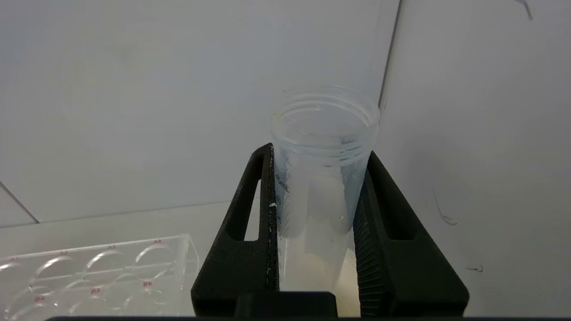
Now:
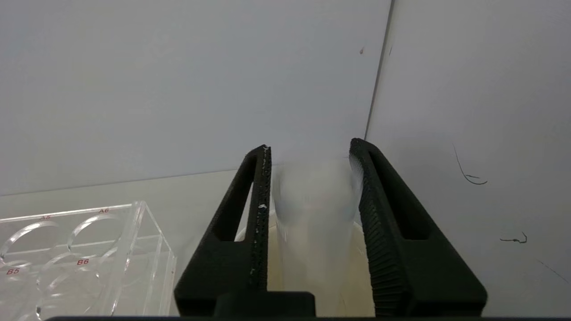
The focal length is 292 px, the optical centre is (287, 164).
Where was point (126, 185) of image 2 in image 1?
[160, 212]
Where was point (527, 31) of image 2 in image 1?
[478, 124]
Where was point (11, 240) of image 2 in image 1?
[88, 265]
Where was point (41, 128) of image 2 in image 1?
[95, 167]
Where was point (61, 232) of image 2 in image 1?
[125, 258]
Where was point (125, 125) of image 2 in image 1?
[164, 164]
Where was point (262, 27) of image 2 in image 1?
[281, 90]
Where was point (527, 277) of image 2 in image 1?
[484, 297]
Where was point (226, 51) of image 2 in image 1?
[251, 108]
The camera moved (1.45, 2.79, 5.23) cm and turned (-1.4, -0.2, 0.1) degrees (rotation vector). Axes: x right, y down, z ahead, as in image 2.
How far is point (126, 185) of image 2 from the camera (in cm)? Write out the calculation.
Same point in image 1: (160, 212)
Lens distortion: small
Corrected for the turn = (160, 212) rotated by (1.4, 0.2, -0.1) degrees = (162, 205)
Parallax in x = 162 - 126 = 36 px
Pixels from centre = 162 - 287 = -125 px
Depth = (focal length * move right - pixels from centre * move ahead) / parallax = (292 * 1.45 - (-125) * 5.23) / 36 = (423.4 - (-653.75)) / 36 = 1077.15 / 36 = 29.9 cm
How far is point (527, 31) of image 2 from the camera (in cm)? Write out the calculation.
Same point in image 1: (478, 124)
Lens distortion: small
Corrected for the turn = (478, 124) rotated by (1.4, 0.2, -0.1) degrees = (480, 116)
Parallax in y = 116 - 31 = 85 px
Pixels from centre = 116 - 164 = -48 px
Depth = (focal length * move down - pixels from centre * move ahead) / parallax = (292 * 2.79 - (-48) * 5.23) / 85 = (814.68 - (-251.04)) / 85 = 1065.72 / 85 = 12.5 cm
